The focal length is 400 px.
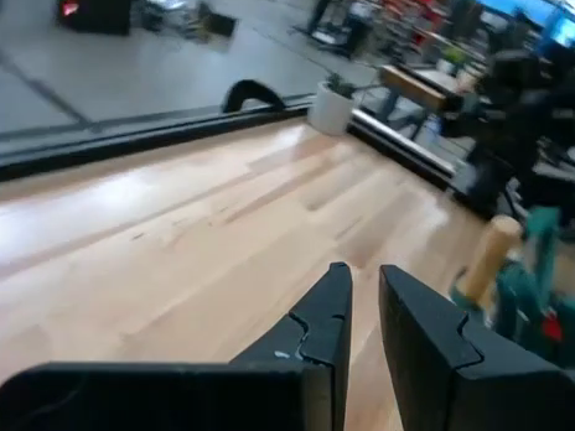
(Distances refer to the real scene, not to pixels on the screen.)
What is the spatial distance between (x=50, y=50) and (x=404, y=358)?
323.7 centimetres

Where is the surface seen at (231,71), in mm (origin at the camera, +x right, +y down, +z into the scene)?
(-478, -1252, 3557)

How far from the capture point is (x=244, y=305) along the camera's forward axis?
0.336 m

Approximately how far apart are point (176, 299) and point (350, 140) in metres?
0.511

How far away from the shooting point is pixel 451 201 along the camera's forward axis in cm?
67.3

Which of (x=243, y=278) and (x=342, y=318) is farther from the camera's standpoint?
(x=243, y=278)

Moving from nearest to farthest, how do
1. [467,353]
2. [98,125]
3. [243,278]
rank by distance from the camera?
[467,353] < [243,278] < [98,125]

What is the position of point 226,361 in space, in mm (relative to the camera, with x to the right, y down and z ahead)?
(-43, 103, 288)

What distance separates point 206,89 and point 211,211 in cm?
284.9

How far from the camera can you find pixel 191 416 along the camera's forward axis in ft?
0.119

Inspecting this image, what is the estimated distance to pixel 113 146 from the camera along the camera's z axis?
43.7cm

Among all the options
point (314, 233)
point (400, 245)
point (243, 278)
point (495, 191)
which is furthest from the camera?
point (495, 191)

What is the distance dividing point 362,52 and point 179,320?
14.428 ft

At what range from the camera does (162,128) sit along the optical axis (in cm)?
50.5

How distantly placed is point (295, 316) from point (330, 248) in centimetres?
36.8

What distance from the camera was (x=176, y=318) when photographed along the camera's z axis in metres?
0.306

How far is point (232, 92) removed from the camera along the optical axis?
0.695 meters

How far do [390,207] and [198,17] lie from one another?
4055 millimetres

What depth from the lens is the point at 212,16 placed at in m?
4.110

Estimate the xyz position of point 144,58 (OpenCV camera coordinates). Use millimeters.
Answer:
(-1058, -1171, 3122)

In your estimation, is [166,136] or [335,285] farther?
[166,136]

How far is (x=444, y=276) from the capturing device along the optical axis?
466 mm

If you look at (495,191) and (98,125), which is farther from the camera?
(98,125)
